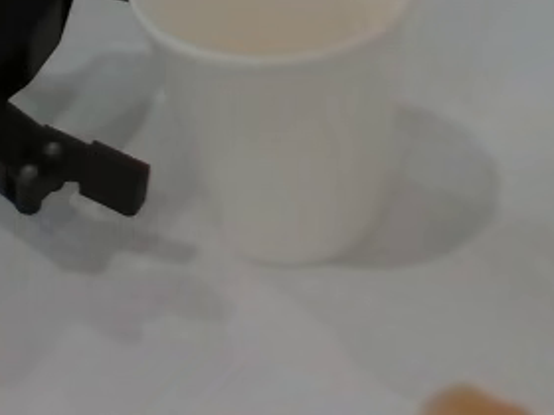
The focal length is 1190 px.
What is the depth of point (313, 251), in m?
0.347
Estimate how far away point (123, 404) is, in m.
0.320
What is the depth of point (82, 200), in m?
0.383
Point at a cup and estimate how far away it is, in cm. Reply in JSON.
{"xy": [272, 14], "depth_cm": 35.1}
